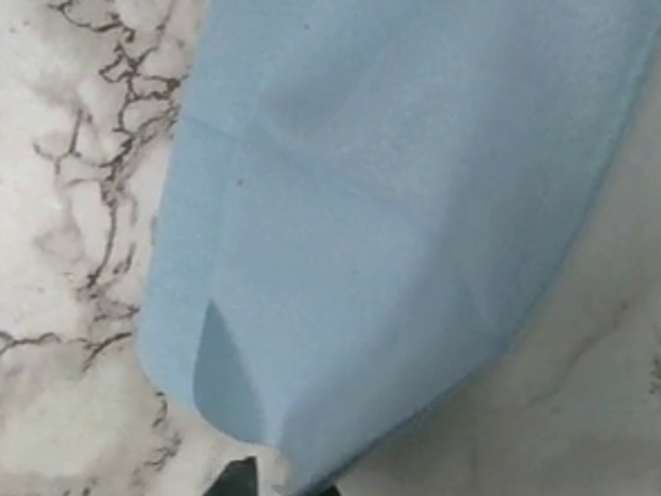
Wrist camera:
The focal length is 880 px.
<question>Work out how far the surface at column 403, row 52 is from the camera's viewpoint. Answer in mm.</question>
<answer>127 mm</answer>
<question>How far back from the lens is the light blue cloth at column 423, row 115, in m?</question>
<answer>0.128 m</answer>
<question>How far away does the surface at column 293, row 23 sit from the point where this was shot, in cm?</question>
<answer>13.3 cm</answer>
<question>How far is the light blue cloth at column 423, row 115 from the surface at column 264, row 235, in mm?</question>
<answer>33 mm</answer>
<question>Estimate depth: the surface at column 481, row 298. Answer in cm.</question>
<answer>13.1 cm</answer>
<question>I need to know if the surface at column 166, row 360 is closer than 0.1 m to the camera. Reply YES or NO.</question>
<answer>NO</answer>
